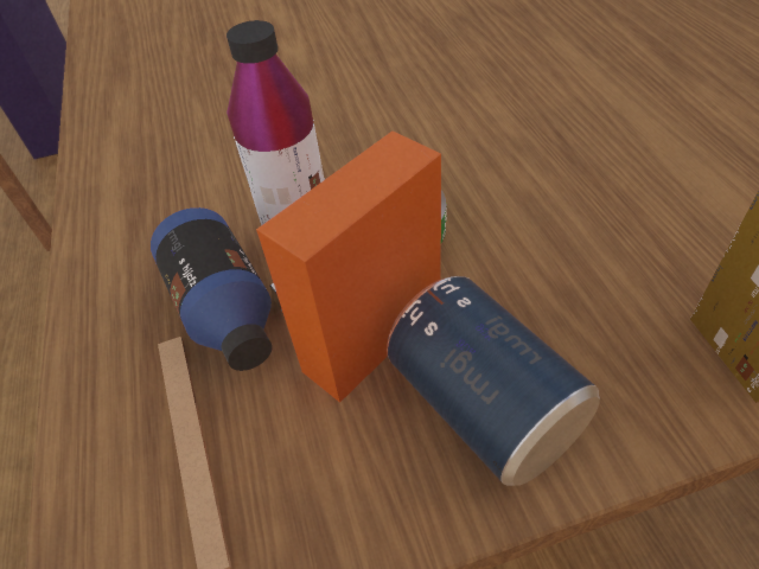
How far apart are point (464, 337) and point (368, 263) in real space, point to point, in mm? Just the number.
68

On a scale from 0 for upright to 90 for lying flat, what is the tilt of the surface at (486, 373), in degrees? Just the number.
65

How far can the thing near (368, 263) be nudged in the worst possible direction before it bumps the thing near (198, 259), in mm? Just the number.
16

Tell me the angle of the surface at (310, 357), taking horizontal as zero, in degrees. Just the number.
90

